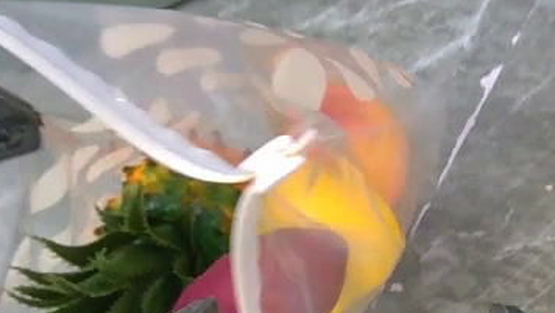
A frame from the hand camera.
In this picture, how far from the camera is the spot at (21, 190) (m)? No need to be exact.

0.25

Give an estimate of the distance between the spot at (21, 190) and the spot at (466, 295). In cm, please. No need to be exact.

28

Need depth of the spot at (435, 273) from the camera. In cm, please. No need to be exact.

44

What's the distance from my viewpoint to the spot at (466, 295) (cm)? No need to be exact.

43

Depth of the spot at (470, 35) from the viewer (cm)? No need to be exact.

50

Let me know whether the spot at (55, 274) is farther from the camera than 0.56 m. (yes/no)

no

